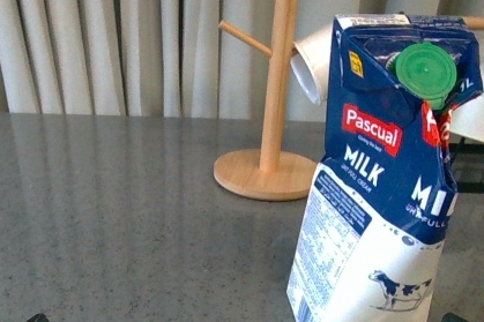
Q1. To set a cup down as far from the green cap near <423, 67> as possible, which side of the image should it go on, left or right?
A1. left

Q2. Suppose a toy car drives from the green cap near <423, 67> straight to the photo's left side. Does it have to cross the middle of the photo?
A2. yes

